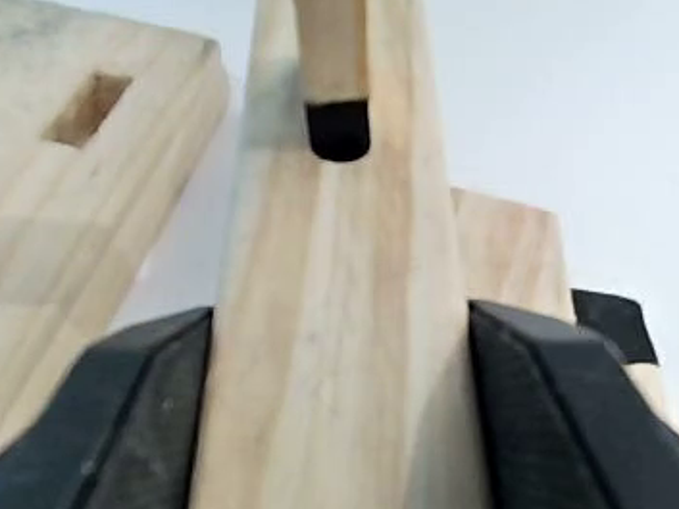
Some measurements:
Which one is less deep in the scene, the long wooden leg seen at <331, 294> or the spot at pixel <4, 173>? The long wooden leg seen at <331, 294> is in front.
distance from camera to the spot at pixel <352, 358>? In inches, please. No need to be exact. 4 inches from the camera.
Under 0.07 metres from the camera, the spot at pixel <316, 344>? no
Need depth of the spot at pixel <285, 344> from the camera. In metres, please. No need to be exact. The spot at pixel <285, 344> sits about 0.09 metres away.
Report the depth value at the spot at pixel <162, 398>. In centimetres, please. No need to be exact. Looks like 7 centimetres.
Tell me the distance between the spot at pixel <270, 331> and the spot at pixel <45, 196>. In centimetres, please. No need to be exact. approx 10 centimetres
